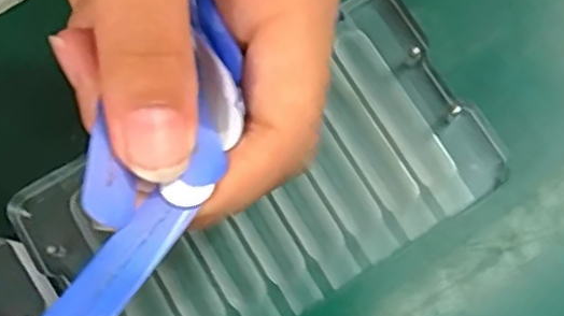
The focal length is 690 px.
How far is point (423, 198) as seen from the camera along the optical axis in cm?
18.4

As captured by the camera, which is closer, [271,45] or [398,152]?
[271,45]

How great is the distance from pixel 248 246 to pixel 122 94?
0.213 feet

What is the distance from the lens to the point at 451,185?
0.608 ft

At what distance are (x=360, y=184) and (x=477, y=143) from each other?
3.6 cm

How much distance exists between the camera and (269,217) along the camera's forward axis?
18.5 centimetres

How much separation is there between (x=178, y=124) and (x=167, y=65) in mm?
12

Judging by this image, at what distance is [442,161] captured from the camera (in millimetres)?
188

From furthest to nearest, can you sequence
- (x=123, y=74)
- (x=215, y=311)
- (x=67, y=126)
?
(x=67, y=126)
(x=215, y=311)
(x=123, y=74)

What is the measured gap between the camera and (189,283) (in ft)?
0.60

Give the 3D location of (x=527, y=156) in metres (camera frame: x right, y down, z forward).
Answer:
(0.072, 0.000, 0.196)

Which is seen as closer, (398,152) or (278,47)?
(278,47)

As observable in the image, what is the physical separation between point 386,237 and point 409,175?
0.059 ft

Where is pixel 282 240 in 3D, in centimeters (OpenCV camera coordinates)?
(0.0, 2.2, 18.4)

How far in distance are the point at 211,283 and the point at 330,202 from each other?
38 millimetres

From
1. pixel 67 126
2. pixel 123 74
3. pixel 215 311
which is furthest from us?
pixel 67 126

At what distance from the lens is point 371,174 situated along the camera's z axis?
187 millimetres

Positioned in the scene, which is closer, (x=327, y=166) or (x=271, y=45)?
(x=271, y=45)

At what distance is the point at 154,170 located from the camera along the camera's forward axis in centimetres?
13.4

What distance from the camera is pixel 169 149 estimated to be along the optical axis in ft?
0.45

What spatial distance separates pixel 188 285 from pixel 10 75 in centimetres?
9.0

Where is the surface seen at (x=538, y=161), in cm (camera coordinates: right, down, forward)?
(7.5, 0.1, 19.6)

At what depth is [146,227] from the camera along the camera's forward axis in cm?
13.2
